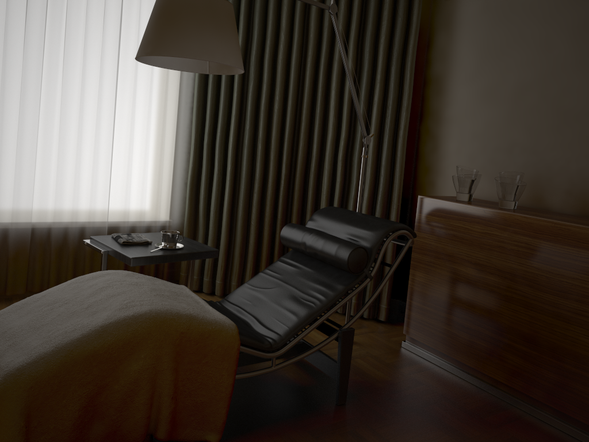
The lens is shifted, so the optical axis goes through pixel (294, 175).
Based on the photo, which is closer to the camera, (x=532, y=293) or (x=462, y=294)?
(x=532, y=293)

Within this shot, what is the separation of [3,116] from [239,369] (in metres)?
2.01

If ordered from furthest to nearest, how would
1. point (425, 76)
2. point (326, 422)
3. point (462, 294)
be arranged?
point (425, 76)
point (462, 294)
point (326, 422)

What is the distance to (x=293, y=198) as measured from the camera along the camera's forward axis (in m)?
3.55

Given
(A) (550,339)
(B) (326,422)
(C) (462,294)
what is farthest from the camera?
(C) (462,294)

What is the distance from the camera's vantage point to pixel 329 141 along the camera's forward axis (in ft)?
11.3

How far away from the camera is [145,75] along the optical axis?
347cm

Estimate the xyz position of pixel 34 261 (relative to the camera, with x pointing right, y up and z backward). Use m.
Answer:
(-1.64, -0.55, -3.21)

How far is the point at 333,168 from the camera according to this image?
3.47m

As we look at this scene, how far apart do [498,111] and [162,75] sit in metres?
2.21

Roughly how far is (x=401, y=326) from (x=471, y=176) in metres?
1.17

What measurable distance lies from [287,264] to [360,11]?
1769 mm

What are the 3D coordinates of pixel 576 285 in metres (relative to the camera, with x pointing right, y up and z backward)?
(1.20, -0.47, -2.16)

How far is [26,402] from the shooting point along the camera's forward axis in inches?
59.7

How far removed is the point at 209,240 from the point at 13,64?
1.65 metres

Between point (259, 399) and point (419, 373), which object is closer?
point (259, 399)

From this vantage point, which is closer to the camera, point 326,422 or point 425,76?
point 326,422

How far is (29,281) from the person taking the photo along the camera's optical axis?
3.22m

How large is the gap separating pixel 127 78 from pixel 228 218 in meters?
1.16

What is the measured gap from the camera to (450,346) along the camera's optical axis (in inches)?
106

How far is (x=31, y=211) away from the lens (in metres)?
3.14

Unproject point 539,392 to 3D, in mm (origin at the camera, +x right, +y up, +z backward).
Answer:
(1098, -973, -2273)

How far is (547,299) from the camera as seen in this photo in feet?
7.41
